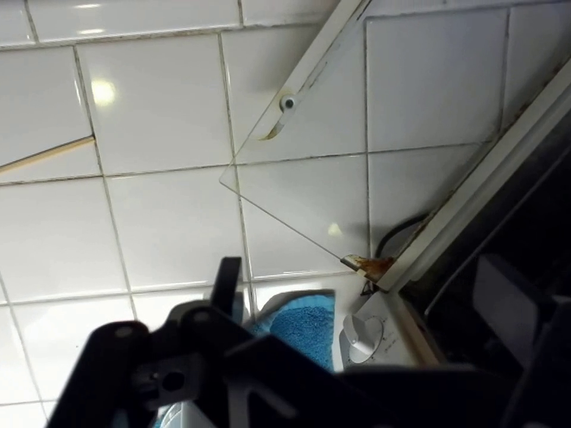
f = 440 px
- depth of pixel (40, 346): 42 centimeters.
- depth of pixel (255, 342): 10 centimeters.
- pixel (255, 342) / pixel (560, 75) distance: 35 centimeters.
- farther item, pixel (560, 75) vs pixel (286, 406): Pixel (560, 75).
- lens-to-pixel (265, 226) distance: 39 centimeters.
